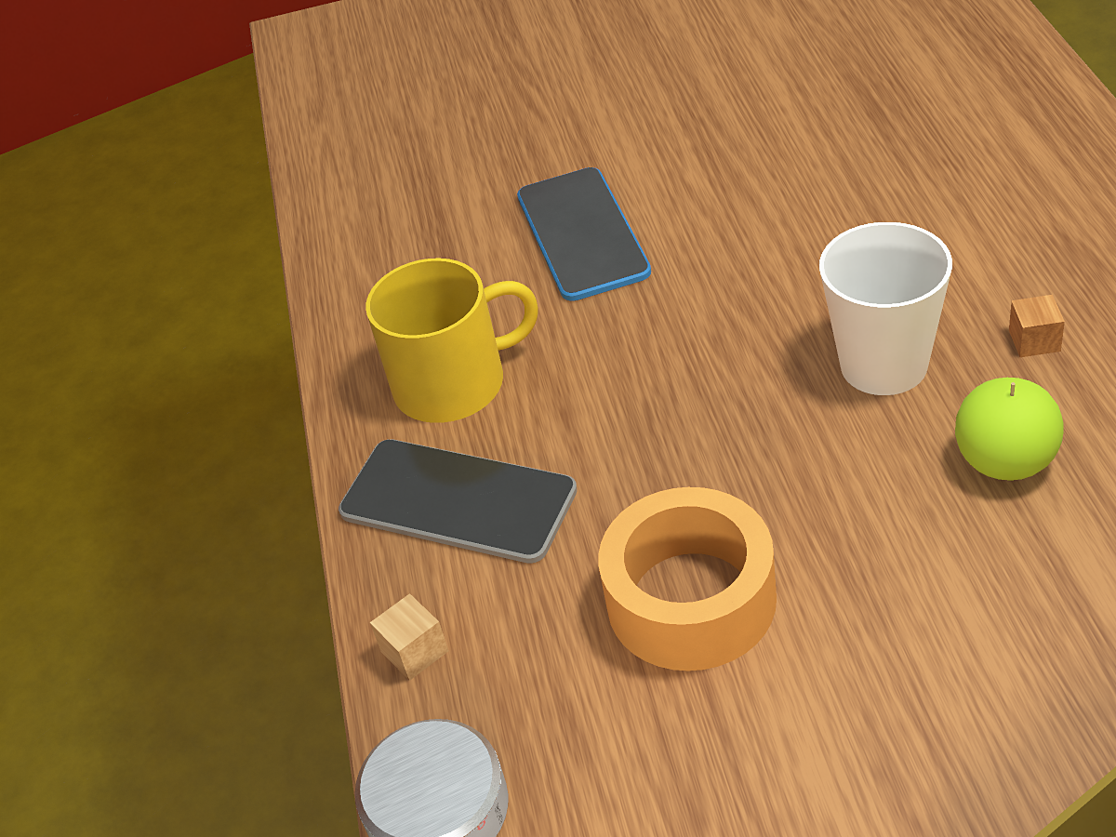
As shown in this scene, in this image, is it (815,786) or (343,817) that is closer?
(815,786)

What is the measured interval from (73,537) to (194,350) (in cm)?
42.5

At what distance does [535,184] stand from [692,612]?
503 mm

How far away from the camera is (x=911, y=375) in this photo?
1.06 metres

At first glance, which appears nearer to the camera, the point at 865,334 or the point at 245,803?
the point at 865,334

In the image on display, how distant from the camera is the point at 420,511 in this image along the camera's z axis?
1.05 metres

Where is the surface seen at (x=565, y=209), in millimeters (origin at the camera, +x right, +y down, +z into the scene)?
(7, -172, 1261)

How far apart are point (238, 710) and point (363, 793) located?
129.2cm

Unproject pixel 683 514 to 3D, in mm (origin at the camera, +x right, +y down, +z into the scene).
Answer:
(80, 61, 975)

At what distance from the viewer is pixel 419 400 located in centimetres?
110.8

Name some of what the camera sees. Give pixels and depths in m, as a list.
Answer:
- cup [884, 275]: 1.082 m
- phone [583, 234]: 1.235 m

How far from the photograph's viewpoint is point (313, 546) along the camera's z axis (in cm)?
229.6

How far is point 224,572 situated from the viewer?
89.98 inches

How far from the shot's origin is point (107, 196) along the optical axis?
9.883 ft

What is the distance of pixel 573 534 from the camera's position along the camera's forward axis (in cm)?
102.9

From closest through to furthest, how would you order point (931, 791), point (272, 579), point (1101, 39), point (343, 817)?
1. point (931, 791)
2. point (343, 817)
3. point (272, 579)
4. point (1101, 39)

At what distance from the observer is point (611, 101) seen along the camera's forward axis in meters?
1.37

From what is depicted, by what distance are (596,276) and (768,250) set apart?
137 mm
